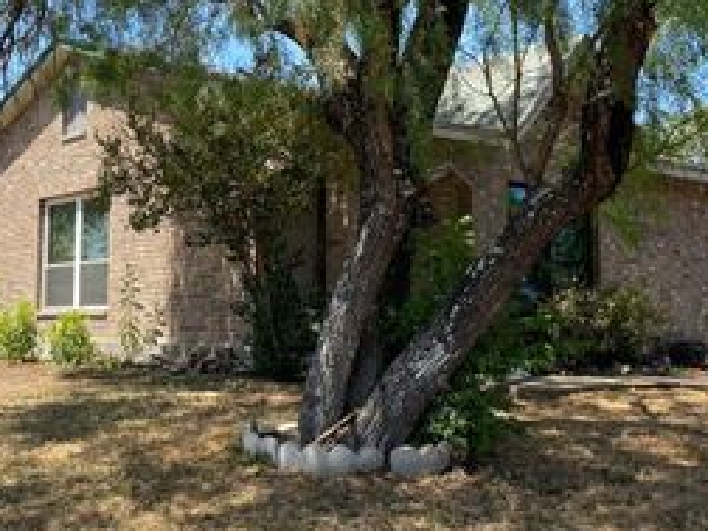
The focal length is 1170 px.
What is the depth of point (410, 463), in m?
7.797
